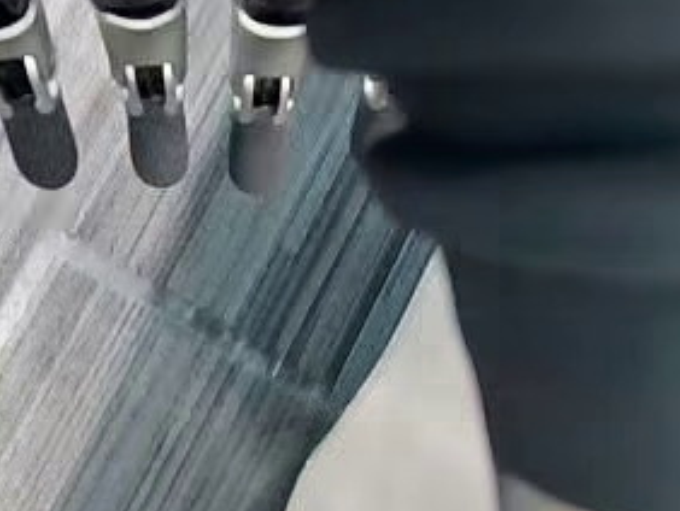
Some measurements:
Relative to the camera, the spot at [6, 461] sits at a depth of 20 inches.
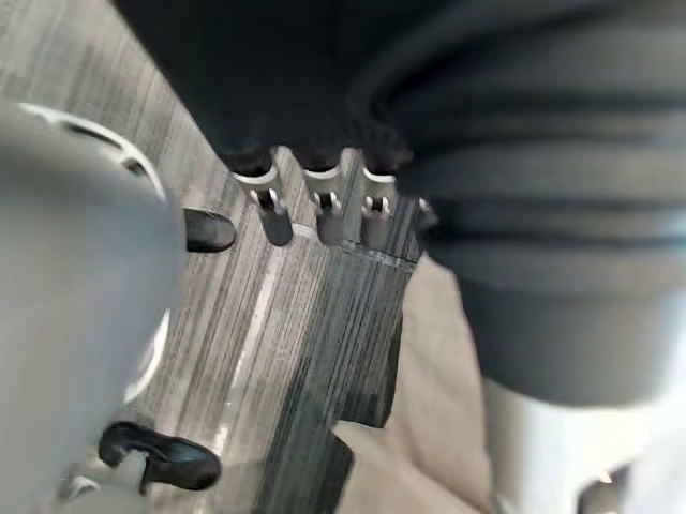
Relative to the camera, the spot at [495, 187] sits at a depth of 2 inches.
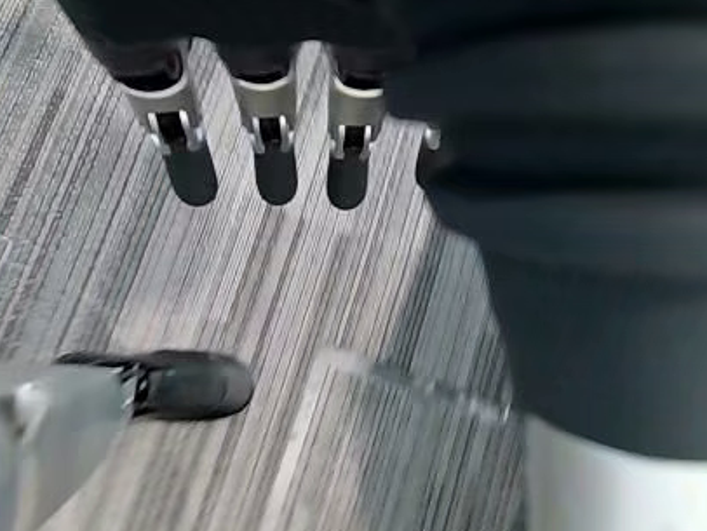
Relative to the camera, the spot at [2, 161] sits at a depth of 19 inches.
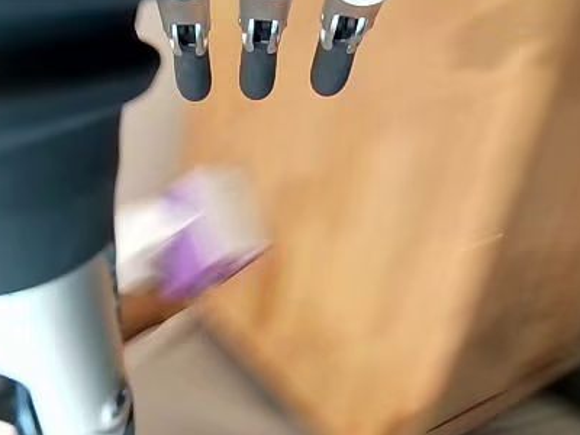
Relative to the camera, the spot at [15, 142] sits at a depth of 2 inches.
